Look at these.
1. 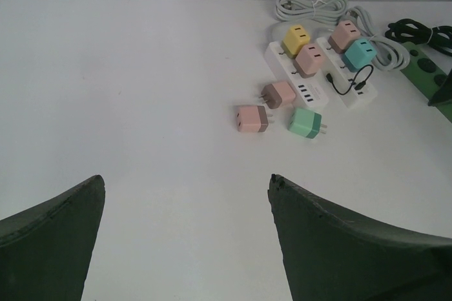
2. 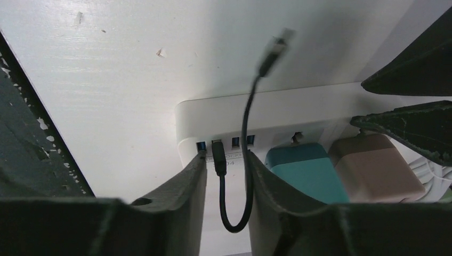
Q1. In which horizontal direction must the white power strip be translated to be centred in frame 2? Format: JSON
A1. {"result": "left"}

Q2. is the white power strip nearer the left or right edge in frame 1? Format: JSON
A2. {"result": "right"}

